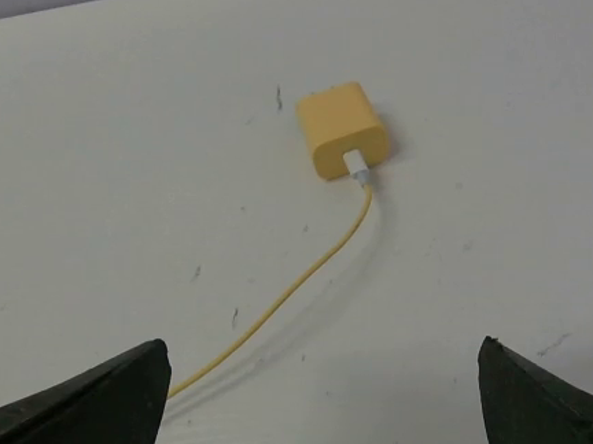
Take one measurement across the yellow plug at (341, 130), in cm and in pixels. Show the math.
Real size: about 3.9 cm
Opposite edges: (307, 142), (377, 118)
Apparent size = sqrt((377 - 307)^2 + (142 - 118)^2) = 74 px
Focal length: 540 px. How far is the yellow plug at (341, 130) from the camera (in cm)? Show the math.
Distance from the camera = focal length * real size / apparent size = 540 * 3.9 / 74 = 28.5 cm
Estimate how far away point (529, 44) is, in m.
0.340
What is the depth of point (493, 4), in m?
0.365
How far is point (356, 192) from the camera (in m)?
0.297
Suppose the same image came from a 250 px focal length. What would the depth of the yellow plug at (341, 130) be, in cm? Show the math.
Distance from the camera = focal length * real size / apparent size = 250 * 3.9 / 74 = 13.2 cm
